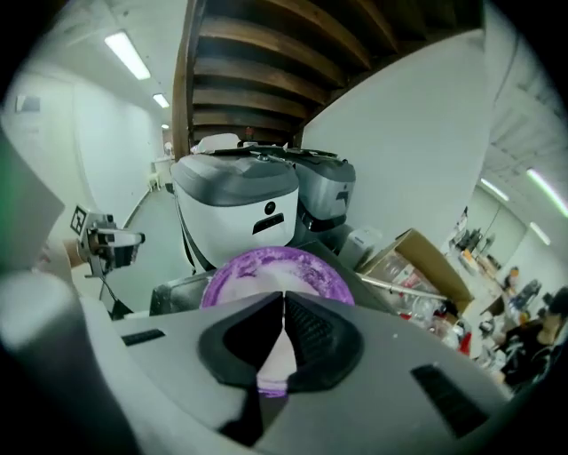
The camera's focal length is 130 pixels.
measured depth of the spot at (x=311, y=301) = 8 cm.
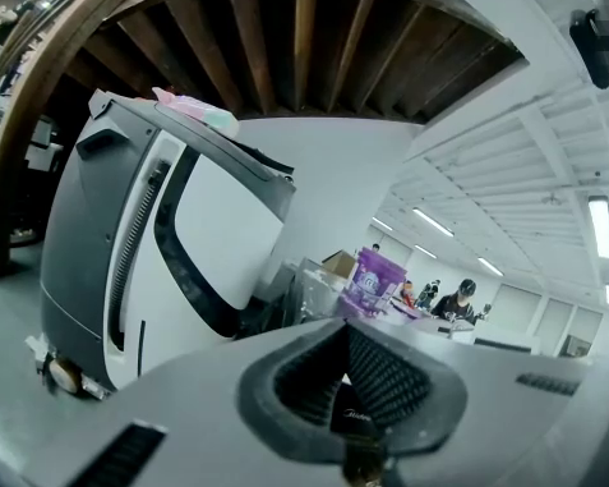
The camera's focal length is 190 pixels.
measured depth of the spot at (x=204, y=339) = 49 cm.
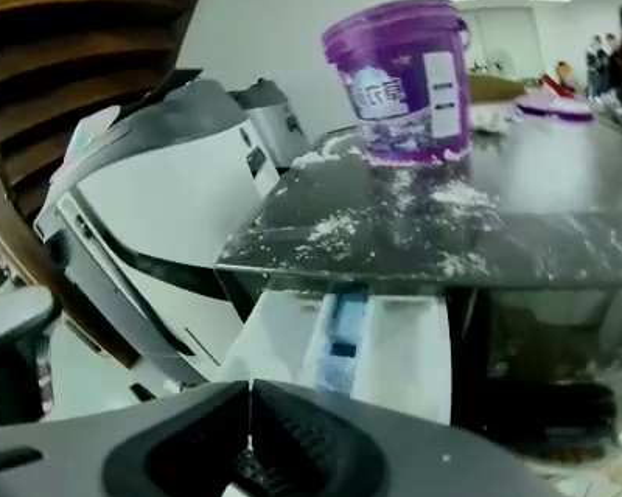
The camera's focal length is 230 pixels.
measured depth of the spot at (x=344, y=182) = 28 cm.
